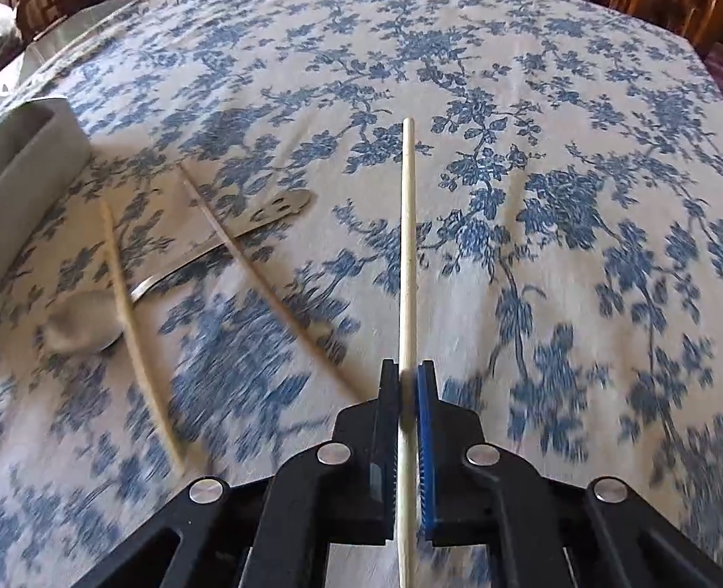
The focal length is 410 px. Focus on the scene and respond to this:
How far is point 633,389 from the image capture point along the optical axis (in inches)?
5.69

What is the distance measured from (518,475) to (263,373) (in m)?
0.12

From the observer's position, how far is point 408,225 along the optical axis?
158 mm

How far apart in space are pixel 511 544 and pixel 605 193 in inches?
8.60

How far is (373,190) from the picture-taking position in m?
0.21

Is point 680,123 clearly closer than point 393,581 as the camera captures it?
No

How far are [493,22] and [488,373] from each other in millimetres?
373

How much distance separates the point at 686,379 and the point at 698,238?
3.89 inches

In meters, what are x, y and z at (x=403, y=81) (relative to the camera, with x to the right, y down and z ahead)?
(0.028, -0.157, 0.274)

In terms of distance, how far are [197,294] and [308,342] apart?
0.06m

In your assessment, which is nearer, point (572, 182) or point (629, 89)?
point (572, 182)

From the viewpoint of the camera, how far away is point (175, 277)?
196mm

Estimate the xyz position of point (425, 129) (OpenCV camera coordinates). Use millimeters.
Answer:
(39, -104, 242)

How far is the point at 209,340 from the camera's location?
176 millimetres

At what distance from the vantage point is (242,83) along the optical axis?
294 mm

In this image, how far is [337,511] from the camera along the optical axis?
65 mm

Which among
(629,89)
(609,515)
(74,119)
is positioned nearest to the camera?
(609,515)

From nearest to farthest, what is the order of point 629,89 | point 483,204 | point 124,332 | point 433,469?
point 433,469, point 124,332, point 483,204, point 629,89

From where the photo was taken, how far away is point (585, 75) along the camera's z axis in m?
0.28

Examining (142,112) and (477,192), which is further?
(142,112)

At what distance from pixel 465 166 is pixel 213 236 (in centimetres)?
14.5

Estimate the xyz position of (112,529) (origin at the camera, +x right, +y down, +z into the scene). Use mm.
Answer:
(-111, 102, 131)

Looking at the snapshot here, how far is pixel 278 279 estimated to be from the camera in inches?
7.48
